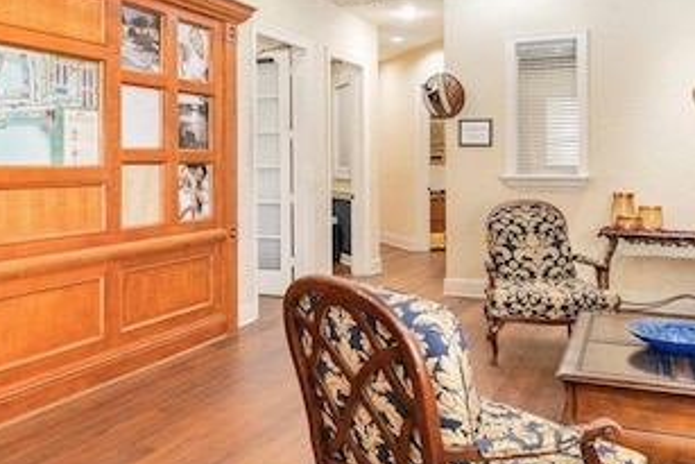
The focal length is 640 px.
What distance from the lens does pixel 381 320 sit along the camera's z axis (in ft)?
4.94

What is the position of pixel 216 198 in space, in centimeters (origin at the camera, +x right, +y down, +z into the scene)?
(-98, -26, 475)

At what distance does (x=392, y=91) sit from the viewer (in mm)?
9739

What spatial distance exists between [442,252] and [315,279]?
7933 mm

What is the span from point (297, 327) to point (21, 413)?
2.23 m

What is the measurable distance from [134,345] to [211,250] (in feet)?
3.07

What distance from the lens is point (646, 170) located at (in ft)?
18.3

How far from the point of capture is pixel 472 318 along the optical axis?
5.55 m

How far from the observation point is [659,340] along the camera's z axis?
2.80 meters

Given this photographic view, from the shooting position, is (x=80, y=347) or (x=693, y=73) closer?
(x=80, y=347)

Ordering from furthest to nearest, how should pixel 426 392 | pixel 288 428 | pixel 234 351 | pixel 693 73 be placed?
1. pixel 693 73
2. pixel 234 351
3. pixel 288 428
4. pixel 426 392

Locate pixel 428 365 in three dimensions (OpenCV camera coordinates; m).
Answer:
(0.18, 0.30, 1.50)

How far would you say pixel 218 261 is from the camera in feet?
15.8

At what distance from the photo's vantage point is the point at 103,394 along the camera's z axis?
3712mm

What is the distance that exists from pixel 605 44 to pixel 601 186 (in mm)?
1254

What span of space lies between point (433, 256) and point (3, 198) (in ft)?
21.3

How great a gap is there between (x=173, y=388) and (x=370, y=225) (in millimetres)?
4093

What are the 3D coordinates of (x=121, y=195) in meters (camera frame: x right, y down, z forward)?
(-1.39, -0.23, 3.92)

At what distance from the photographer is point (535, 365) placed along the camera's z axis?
4.26 meters

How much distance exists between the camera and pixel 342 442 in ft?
6.18

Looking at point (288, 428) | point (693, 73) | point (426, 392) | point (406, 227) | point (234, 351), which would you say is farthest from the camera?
point (406, 227)

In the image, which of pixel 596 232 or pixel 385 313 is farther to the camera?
pixel 596 232

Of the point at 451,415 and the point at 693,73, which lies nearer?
the point at 451,415
